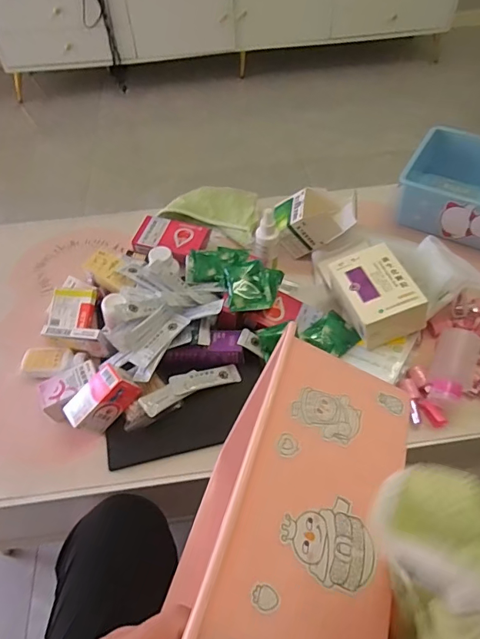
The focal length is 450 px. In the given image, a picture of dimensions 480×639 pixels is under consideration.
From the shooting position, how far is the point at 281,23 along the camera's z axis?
2028mm

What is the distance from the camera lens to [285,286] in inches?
32.26

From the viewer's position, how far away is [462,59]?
2329mm

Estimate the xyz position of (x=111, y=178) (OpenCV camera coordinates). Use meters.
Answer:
(-0.488, -0.537, 1.705)

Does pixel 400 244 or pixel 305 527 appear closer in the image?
pixel 305 527

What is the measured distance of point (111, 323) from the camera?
69.7 cm

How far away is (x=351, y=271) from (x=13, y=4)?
191.8 cm

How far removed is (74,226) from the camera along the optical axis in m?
0.966

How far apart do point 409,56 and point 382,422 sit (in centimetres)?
248.9

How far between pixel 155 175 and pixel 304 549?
1.690 meters

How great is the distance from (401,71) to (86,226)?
2080 mm

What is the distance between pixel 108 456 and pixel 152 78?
80.21 inches

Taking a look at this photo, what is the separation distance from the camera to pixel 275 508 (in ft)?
0.863

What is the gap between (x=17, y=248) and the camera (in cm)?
92.0

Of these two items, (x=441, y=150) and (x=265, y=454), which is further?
(x=441, y=150)

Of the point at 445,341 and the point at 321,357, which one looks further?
the point at 445,341

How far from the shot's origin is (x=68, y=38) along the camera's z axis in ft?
6.215

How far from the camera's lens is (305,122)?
1.918m

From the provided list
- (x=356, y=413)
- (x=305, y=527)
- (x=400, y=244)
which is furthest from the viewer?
(x=400, y=244)

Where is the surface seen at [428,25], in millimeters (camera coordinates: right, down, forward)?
(865, -1348, 2052)

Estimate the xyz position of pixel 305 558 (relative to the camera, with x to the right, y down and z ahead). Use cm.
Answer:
(3.7, 13.6, 25.3)

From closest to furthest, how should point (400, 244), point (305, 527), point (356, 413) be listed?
point (305, 527)
point (356, 413)
point (400, 244)

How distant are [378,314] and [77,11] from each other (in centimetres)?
193.4
